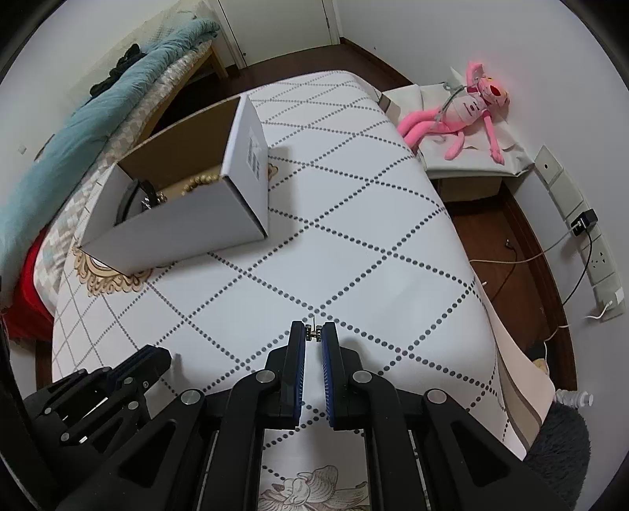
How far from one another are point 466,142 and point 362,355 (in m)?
0.68

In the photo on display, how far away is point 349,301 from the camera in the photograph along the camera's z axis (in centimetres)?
15.6

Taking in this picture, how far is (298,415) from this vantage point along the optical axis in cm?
6.7

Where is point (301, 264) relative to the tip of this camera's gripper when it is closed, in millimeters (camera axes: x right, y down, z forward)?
(-9, -39, 44)

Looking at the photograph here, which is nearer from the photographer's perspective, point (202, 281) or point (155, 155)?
point (202, 281)

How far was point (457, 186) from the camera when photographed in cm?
52.5

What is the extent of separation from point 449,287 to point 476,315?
27 millimetres

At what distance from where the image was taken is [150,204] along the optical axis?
206 mm

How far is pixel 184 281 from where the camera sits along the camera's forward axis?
0.19 meters

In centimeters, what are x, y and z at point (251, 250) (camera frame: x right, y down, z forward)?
(-4.8, -1.3, 18.7)

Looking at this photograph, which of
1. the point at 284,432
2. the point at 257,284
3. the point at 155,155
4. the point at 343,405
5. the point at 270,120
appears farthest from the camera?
the point at 270,120

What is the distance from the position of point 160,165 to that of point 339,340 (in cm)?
26.2

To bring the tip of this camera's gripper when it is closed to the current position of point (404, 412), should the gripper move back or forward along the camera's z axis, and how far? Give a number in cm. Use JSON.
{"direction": "back", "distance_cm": 6.4}

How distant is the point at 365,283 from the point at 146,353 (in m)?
0.17

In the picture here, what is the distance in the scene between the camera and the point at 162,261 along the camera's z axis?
0.20 metres

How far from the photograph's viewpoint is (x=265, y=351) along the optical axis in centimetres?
15.3

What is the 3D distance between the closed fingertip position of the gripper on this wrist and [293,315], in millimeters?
34

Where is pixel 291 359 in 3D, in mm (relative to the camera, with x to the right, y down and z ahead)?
(-8, 36, 90)

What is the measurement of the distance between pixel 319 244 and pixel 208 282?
0.09m

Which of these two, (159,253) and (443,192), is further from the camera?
(443,192)

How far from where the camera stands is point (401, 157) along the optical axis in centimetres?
19.4

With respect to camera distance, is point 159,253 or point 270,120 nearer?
point 159,253

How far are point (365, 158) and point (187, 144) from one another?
0.601 feet

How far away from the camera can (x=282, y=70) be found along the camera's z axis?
4.341ft

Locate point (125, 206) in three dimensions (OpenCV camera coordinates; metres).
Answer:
(-0.179, -0.058, 0.176)

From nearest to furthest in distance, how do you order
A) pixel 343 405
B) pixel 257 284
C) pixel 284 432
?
pixel 343 405
pixel 284 432
pixel 257 284

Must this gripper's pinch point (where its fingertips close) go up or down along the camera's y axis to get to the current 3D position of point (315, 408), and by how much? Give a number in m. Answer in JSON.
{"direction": "down", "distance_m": 0.051}
